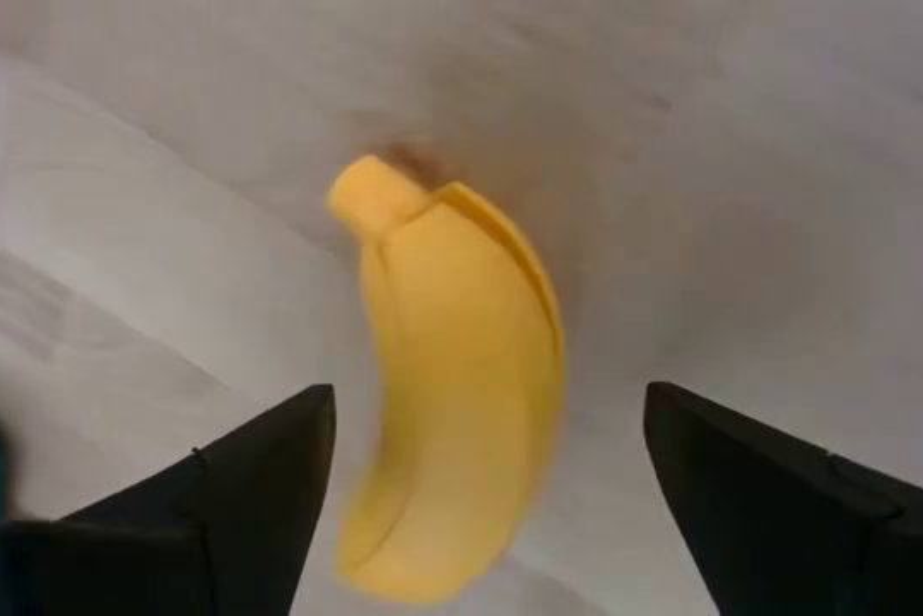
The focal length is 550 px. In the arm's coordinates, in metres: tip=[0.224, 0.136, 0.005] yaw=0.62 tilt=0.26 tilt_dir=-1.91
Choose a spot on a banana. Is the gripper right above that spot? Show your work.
Banana: at (460, 305)
Spot straight below the gripper: (488, 403)
Offset right in the picture ≈ -0.005 m
Offset up in the picture ≈ 0.028 m
Picture right, in the arm's axes = (cos(yaw), sin(yaw)) = (cos(0.62), sin(0.62)) = (0.814, 0.581)
Picture up, in the arm's axes = (-sin(yaw), cos(yaw)) = (-0.581, 0.814)
Move = offset right · picture right + offset up · picture up = -0.005 · (0.814, 0.581) + 0.028 · (-0.581, 0.814) = (-0.020, 0.020) m
Target = tip + move = (0.224, 0.136) + (-0.020, 0.020) = (0.204, 0.156) m
Distance to move = √((-0.020)² + 0.020²) = 0.028 m
Lined up (within 0.02 m)? 0.028 ≥ 0.02, so no
